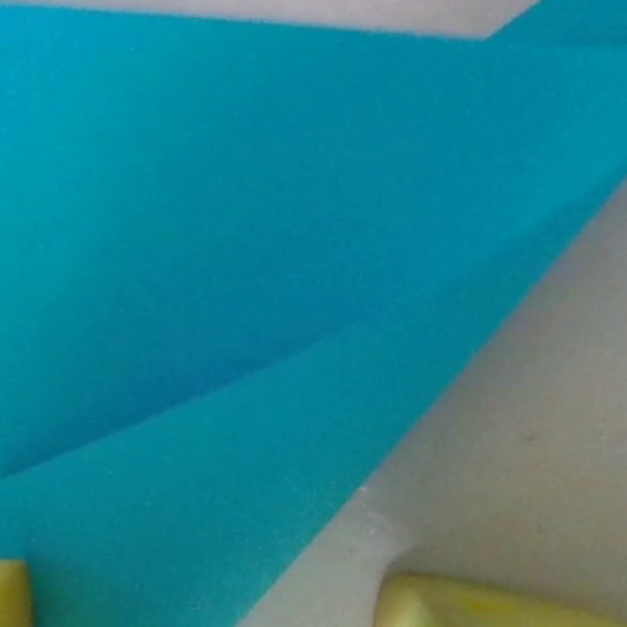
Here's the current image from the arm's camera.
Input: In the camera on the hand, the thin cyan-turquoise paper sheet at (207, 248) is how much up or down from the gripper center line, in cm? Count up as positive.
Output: +4.7
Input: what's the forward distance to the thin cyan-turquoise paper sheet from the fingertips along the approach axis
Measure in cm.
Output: 0.6
